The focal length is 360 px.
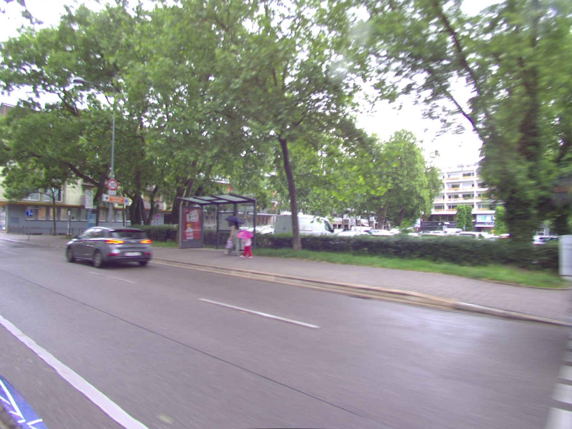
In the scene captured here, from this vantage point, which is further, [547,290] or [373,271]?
[373,271]

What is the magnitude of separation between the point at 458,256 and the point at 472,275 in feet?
10.9

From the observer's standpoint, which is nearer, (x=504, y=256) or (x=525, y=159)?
(x=525, y=159)

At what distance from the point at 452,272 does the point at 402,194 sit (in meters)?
56.1

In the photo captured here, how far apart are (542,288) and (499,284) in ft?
3.13

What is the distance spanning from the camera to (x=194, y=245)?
20.5 m

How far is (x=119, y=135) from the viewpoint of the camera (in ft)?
68.4

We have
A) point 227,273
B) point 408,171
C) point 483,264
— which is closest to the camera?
point 227,273

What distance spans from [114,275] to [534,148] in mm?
13876

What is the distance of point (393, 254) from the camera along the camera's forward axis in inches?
589

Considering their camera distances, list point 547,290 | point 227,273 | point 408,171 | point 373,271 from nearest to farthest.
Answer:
point 547,290, point 373,271, point 227,273, point 408,171

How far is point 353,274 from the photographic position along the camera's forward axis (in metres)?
10.6

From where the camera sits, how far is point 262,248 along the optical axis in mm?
17297

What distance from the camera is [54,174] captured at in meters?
37.5

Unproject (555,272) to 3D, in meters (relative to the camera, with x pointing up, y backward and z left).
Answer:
(-1.79, -11.28, -8.56)

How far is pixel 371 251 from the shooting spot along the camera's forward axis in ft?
51.7

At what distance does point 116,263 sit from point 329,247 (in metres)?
9.49

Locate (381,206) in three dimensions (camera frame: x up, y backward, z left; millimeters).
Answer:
(1499, -71065, -19075)

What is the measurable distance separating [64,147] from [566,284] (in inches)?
1268

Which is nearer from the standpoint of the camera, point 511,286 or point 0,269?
point 511,286

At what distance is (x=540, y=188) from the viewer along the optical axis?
12.2m

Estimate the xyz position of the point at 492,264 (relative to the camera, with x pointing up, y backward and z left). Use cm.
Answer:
(-171, -1245, -721)

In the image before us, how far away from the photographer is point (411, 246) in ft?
47.4
